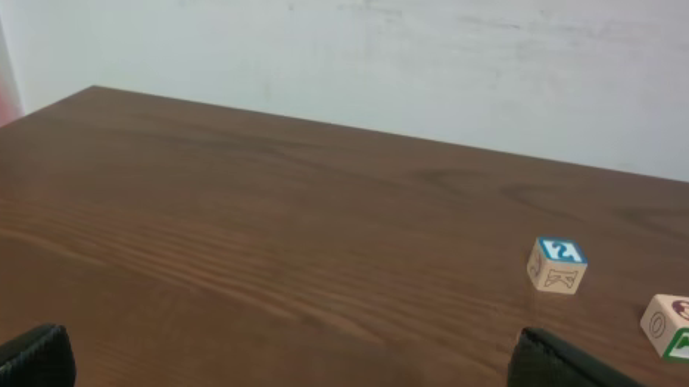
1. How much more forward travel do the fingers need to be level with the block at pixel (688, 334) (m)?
0.157
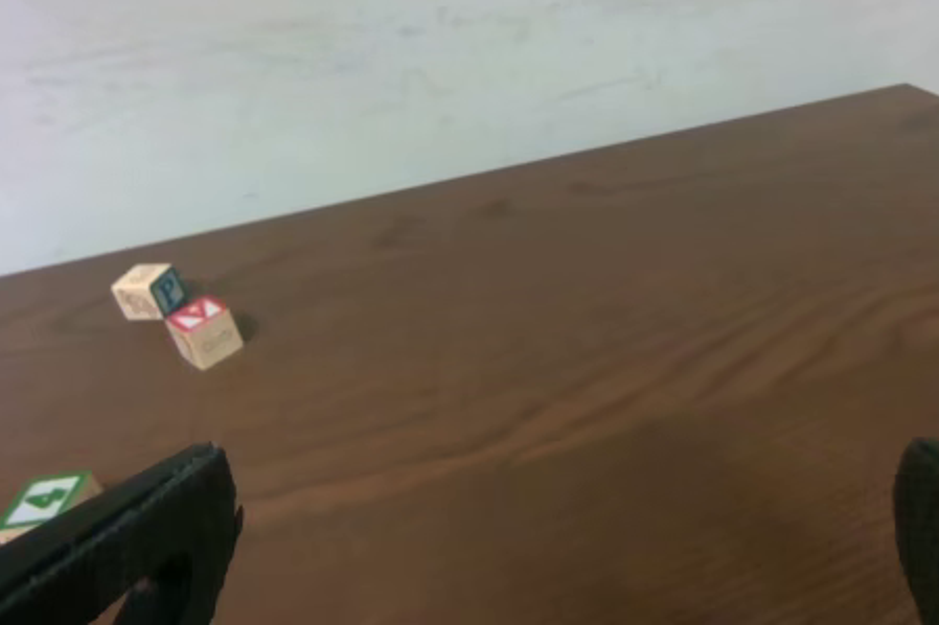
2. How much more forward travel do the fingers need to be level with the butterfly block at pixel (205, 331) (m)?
0.285
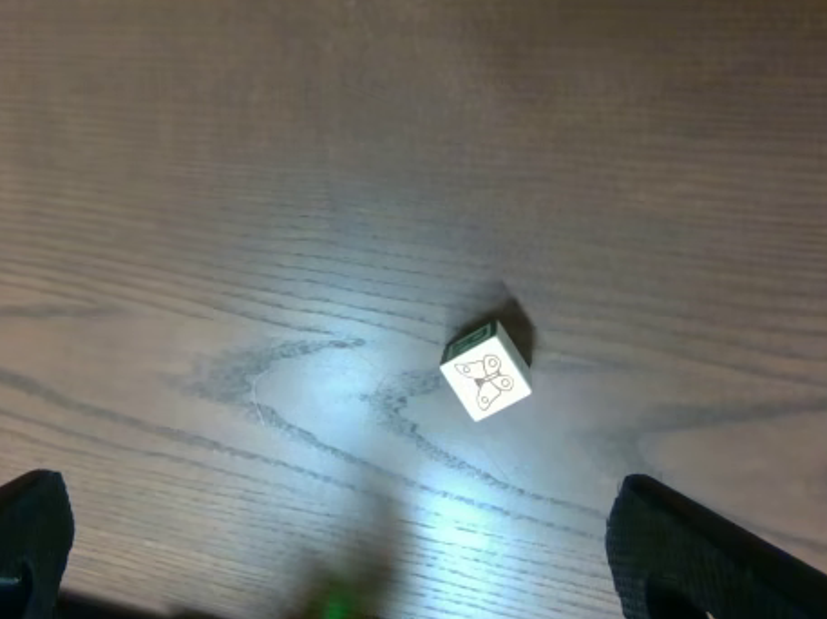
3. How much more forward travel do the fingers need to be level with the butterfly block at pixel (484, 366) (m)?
0.148
